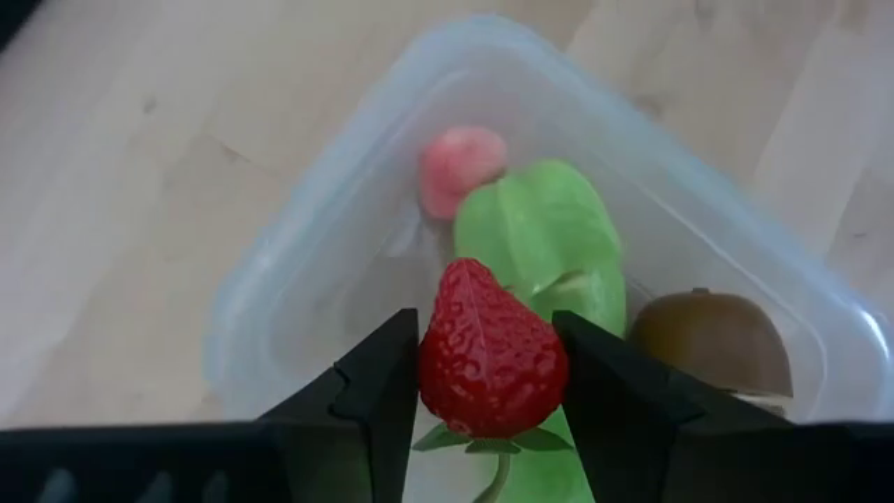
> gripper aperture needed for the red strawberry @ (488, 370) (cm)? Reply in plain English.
Edge to edge, the red strawberry @ (488, 370) spans 2.9 cm.
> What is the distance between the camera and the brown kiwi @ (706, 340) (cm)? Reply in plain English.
The distance between the lens and the brown kiwi @ (706, 340) is 12.9 cm.
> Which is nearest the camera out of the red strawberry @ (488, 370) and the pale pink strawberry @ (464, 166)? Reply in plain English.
From the camera's viewpoint, the closer of the red strawberry @ (488, 370) and the pale pink strawberry @ (464, 166) is the red strawberry.
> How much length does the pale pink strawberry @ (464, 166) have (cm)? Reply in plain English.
End to end, the pale pink strawberry @ (464, 166) spans about 3.1 cm.
